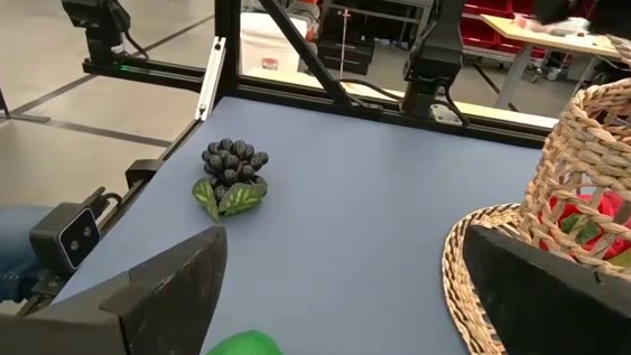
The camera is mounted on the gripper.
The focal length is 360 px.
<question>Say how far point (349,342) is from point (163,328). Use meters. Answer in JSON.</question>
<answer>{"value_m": 0.262}</answer>
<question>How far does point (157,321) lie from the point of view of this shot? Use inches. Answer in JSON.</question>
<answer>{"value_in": 2.7}</answer>
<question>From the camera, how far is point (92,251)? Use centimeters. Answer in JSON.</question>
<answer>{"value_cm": 33.5}</answer>
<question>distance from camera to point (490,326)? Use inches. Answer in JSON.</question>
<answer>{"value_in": 13.0}</answer>
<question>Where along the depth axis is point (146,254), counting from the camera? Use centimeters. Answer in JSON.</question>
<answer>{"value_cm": 34.2}</answer>
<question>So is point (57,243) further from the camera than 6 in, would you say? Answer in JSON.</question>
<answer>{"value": true}</answer>
